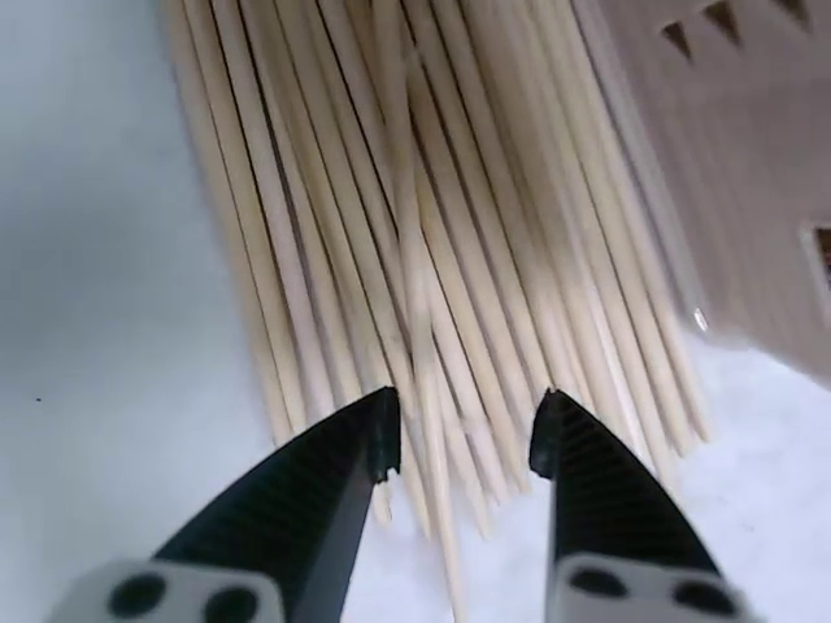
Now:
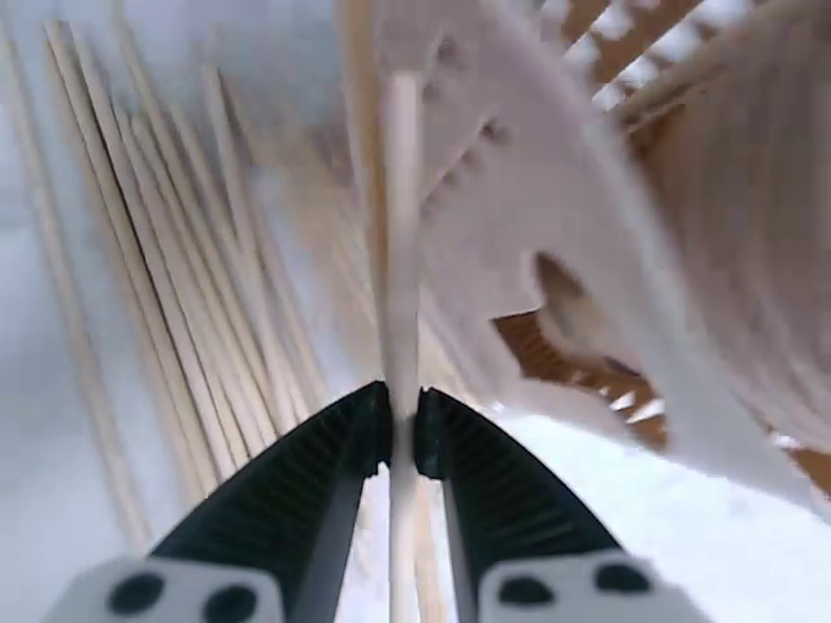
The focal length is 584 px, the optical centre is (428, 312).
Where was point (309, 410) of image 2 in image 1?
[439, 291]
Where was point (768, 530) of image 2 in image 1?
out of view
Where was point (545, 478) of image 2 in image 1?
on the gripper
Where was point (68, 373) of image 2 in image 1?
[111, 181]
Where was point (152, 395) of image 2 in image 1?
[226, 232]
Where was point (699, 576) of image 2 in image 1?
out of view
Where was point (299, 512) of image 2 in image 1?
on the gripper
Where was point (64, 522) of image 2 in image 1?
[106, 379]
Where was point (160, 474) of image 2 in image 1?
[231, 340]
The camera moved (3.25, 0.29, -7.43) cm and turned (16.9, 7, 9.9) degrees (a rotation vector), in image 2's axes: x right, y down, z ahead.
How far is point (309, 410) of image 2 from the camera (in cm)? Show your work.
Same point in image 1: (439, 291)
Lens distortion: small
Corrected for the turn = (439, 291) rotated by (-16.9, -7, -9.9) degrees = (378, 471)
Shift in x = 378 - 309 = 69 px
Pixels from centre = 378 - 428 = -50 px
Depth = (focal length * move right - pixels from centre * move ahead) / shift = (584 * 3.25 - (-50) * (-7.43)) / 69 = (1898 - 371.5) / 69 = 1526.5 / 69 = 22.1 cm
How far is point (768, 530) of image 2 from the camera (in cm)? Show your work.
Same point in image 1: out of view, so can't triangulate
Depth: about 26.2 cm
